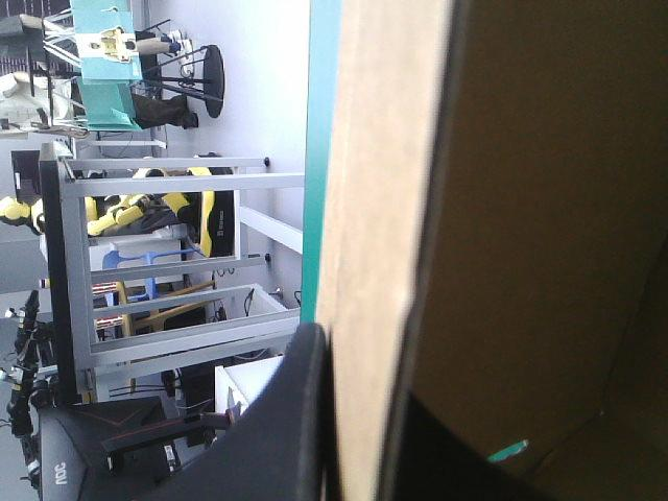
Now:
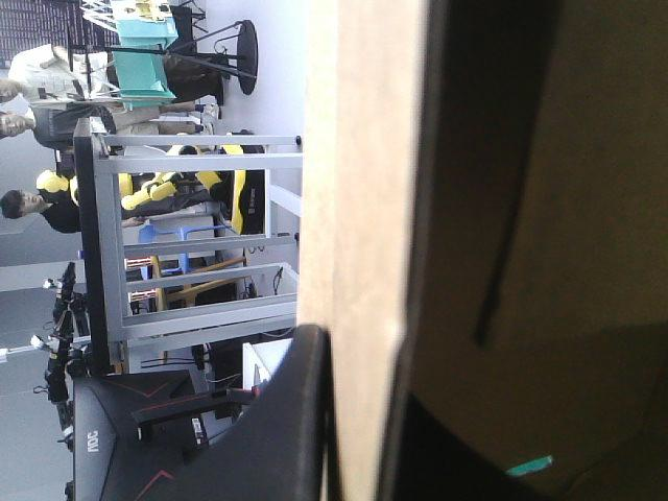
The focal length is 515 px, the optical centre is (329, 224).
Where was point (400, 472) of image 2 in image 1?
on the gripper
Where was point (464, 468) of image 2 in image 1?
on the gripper
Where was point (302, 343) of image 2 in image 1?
on the gripper
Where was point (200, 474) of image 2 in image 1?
on the gripper
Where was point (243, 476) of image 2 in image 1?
on the gripper
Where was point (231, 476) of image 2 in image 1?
on the gripper
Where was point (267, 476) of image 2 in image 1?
on the gripper
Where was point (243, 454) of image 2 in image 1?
on the gripper
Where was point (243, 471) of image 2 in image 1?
on the gripper
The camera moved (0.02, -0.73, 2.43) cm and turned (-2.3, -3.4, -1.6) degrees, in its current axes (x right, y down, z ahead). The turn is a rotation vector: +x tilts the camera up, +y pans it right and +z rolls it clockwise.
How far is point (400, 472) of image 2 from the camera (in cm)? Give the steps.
In image 1: it moves with the camera, so can't triangulate
Estimated depth: about 6.3 cm
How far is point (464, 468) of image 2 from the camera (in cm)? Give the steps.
In image 1: it moves with the camera, so can't triangulate
Estimated depth: about 6.4 cm
